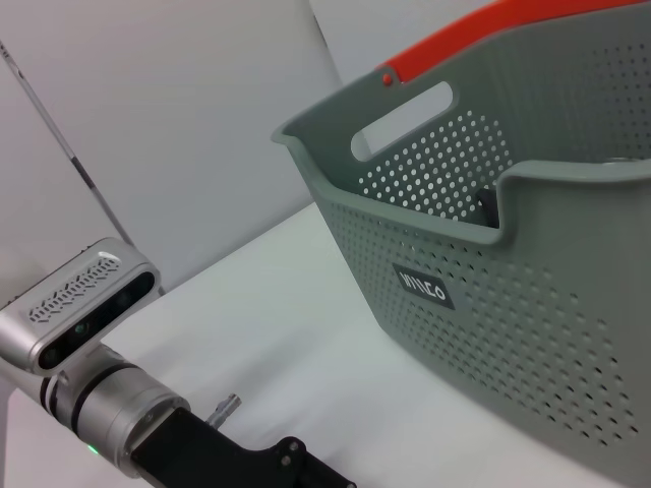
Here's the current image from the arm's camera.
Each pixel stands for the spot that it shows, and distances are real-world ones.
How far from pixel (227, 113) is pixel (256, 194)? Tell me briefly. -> Somewhere around 12.3 cm.
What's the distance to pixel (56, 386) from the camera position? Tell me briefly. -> I'd estimate 39.8 cm.
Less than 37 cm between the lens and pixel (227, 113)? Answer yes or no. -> No.
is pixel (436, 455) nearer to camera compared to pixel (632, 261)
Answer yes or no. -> No.
